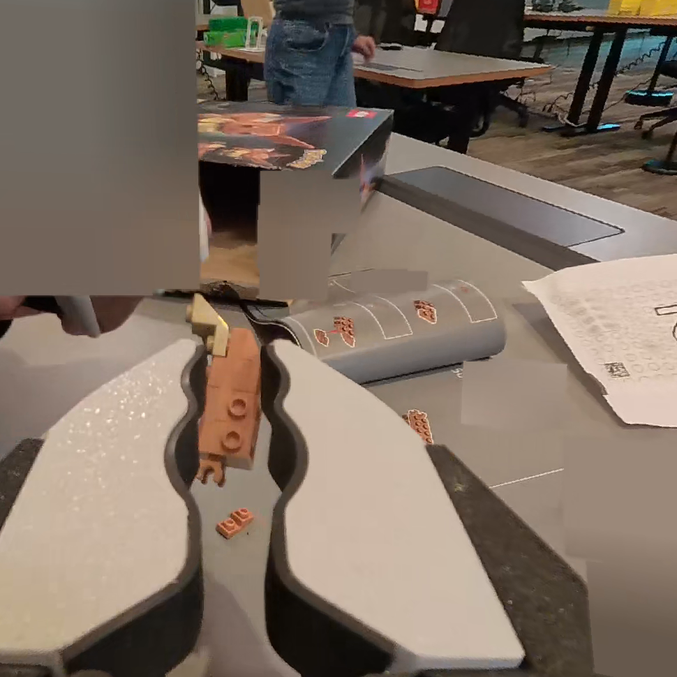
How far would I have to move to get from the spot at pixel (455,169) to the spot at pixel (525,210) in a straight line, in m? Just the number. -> 0.154
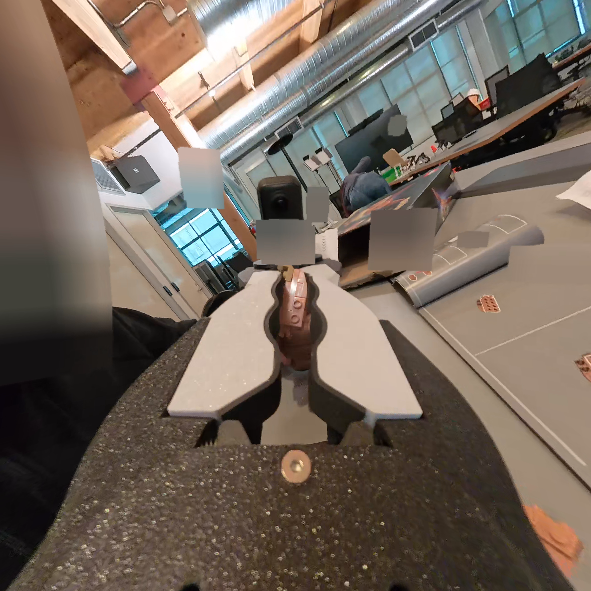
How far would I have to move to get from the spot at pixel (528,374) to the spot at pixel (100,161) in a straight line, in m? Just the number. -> 4.683
